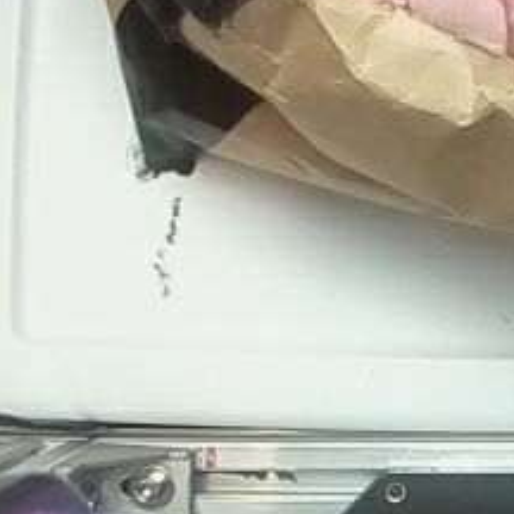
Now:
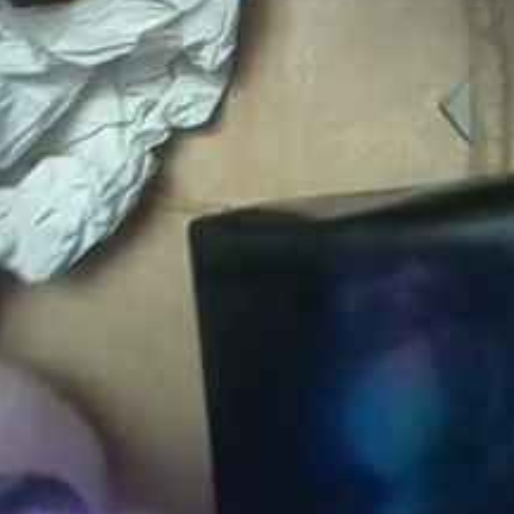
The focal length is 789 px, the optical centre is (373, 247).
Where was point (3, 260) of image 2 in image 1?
out of view
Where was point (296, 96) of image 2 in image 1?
out of view
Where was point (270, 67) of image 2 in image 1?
out of view
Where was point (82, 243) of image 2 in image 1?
out of view
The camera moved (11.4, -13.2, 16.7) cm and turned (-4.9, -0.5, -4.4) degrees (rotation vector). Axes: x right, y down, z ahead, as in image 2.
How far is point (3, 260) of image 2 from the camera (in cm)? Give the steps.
In image 1: out of view, so can't triangulate
Depth by eye ~ 9.5 cm
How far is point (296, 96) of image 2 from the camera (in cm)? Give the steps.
In image 1: out of view, so can't triangulate
Depth by eye ~ 10.1 cm
